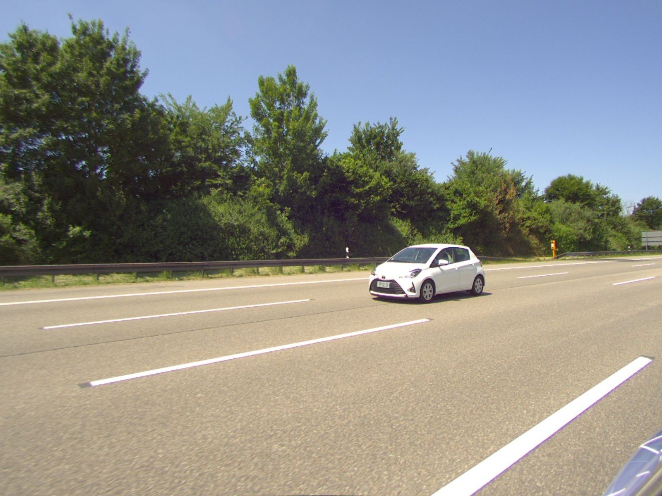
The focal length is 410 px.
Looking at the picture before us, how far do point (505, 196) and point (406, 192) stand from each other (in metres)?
15.4

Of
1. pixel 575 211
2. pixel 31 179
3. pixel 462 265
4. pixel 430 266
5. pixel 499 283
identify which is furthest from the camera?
pixel 575 211

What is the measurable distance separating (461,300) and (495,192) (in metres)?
38.3

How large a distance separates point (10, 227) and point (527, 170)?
224 ft

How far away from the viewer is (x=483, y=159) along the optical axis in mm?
54405

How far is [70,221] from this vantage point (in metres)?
19.3

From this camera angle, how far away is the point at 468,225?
41.0 metres

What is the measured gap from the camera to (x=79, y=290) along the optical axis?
1244cm

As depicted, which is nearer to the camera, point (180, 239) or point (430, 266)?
point (430, 266)

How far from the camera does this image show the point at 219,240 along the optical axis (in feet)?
78.5

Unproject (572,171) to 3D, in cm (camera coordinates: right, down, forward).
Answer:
(3759, -1149, 6442)

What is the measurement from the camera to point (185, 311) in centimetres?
883

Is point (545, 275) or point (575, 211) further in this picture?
point (575, 211)

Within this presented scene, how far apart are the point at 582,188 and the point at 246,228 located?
57155 mm

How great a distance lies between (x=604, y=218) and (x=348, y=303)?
7621 centimetres

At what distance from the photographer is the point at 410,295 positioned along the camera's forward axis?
10594 mm

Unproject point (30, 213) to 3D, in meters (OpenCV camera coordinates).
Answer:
(-13.83, -1.53, 18.65)

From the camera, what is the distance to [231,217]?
82.6ft

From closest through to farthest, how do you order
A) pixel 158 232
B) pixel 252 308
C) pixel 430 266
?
pixel 252 308 < pixel 430 266 < pixel 158 232

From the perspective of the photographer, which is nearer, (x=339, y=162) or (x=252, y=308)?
(x=252, y=308)

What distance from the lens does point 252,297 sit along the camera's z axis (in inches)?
441

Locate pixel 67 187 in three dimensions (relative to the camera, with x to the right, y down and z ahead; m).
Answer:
(-12.55, -2.77, 19.26)

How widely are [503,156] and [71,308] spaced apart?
61.1 m
